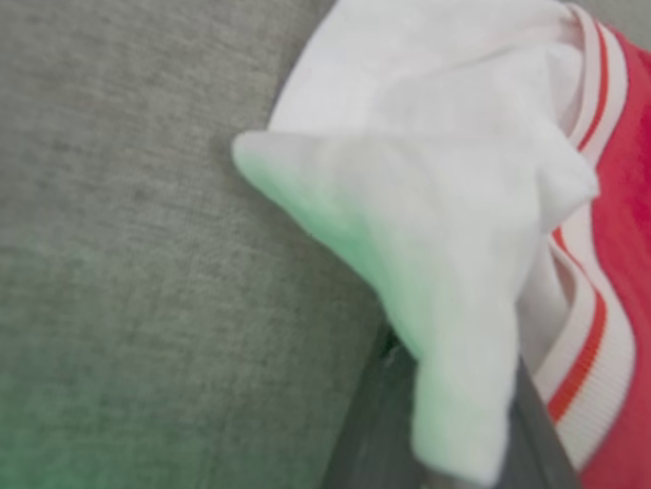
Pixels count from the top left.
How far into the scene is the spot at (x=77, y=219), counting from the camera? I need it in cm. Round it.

9 centimeters

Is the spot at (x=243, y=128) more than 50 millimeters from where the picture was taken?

yes

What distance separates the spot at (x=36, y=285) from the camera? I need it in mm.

87 millimeters

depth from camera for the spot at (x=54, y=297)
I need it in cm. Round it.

9 centimeters

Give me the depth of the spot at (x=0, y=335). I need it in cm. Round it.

8 centimeters

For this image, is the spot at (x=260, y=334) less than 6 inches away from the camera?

yes

